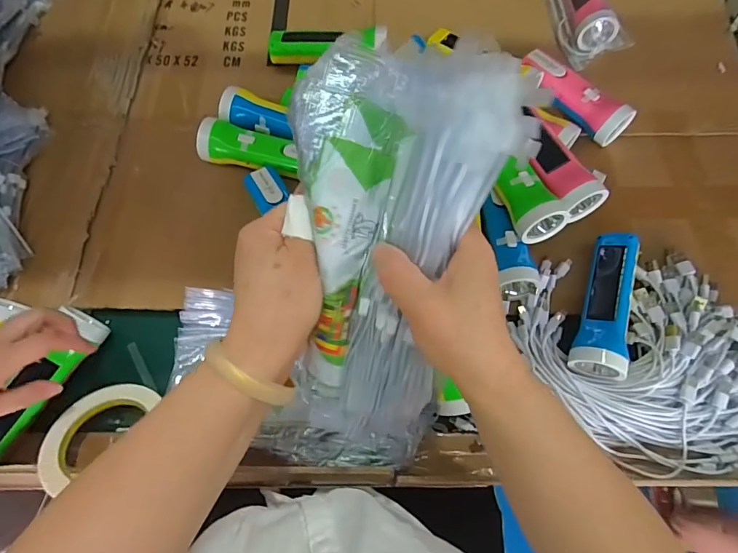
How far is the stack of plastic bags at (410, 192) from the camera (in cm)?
29.0
